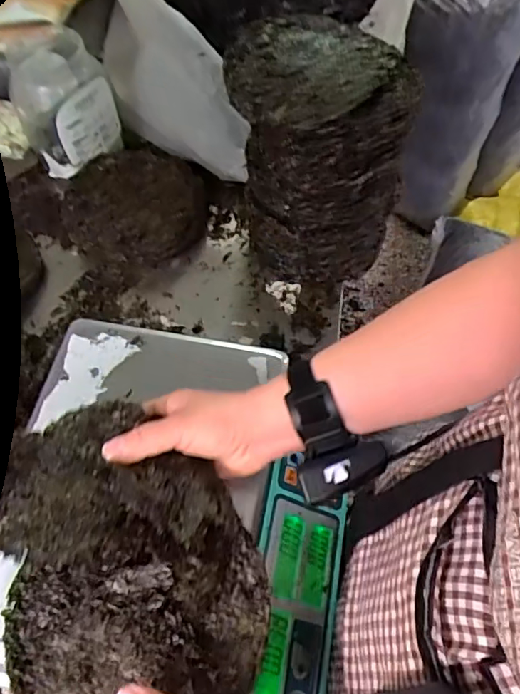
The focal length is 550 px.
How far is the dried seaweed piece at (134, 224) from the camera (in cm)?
88.4
